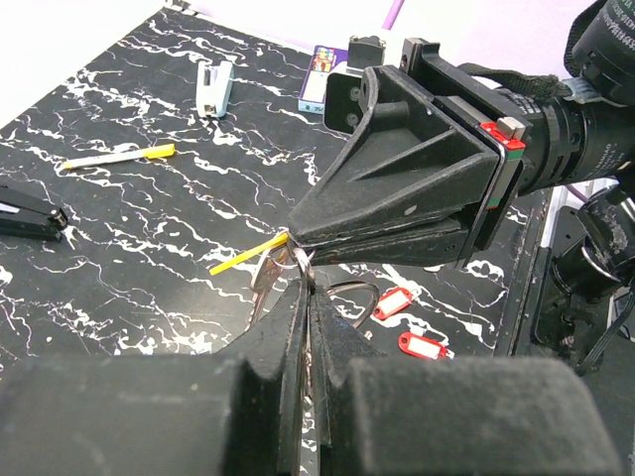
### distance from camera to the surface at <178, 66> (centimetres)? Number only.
62.6

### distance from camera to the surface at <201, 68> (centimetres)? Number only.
58.3

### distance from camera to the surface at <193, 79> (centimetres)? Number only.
61.0

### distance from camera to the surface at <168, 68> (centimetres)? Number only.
62.2

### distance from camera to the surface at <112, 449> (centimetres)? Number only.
2.9

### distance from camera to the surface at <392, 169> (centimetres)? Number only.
16.0

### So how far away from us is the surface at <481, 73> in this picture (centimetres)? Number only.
19.2

